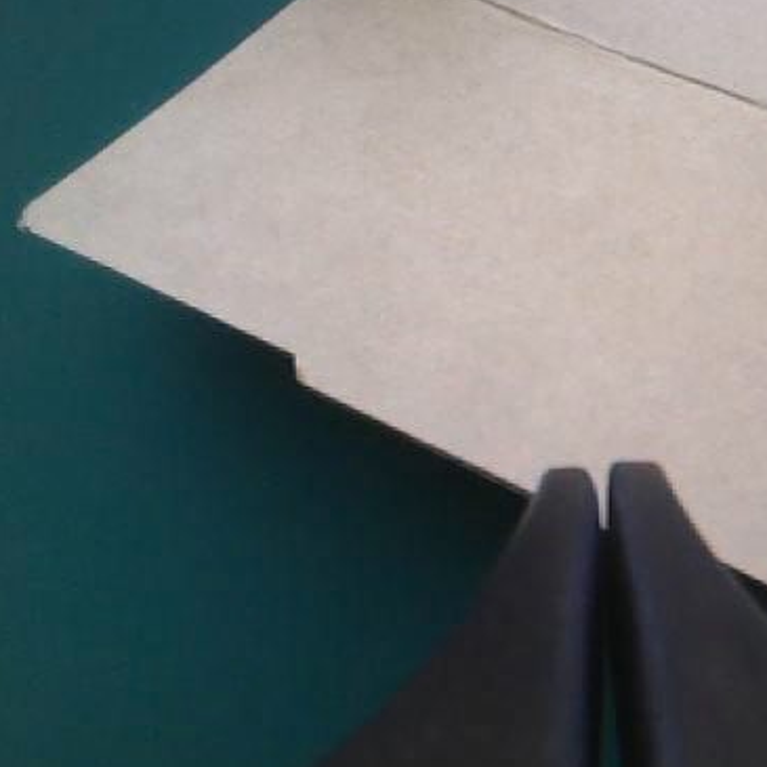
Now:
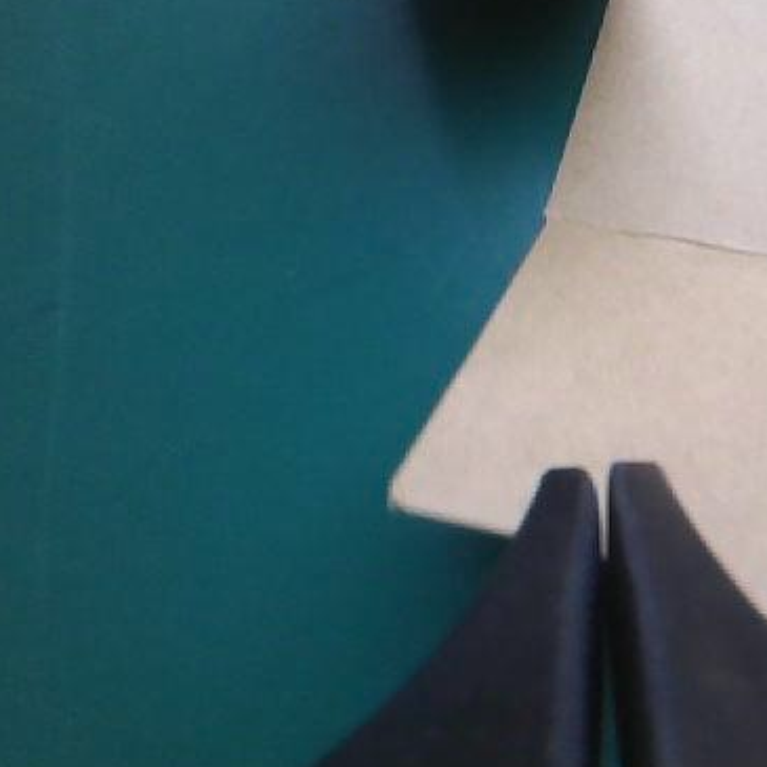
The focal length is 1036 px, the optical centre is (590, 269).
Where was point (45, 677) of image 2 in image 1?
out of view
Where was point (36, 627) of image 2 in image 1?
out of view
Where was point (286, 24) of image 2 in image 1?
out of view
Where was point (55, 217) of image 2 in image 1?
out of view
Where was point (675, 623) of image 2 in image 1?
on the gripper
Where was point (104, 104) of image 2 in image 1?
out of view
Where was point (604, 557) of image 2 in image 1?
on the gripper
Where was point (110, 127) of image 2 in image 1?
out of view
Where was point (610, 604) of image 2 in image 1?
on the gripper
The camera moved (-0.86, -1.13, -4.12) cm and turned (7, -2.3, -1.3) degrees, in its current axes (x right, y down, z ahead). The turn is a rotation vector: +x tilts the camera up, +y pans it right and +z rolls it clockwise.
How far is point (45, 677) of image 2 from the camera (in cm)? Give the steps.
Match in image 1: out of view, so can't triangulate
Depth by eye ≈ 25.2 cm
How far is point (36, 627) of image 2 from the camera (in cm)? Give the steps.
Match in image 1: out of view, so can't triangulate
Depth by eye ≈ 25.7 cm
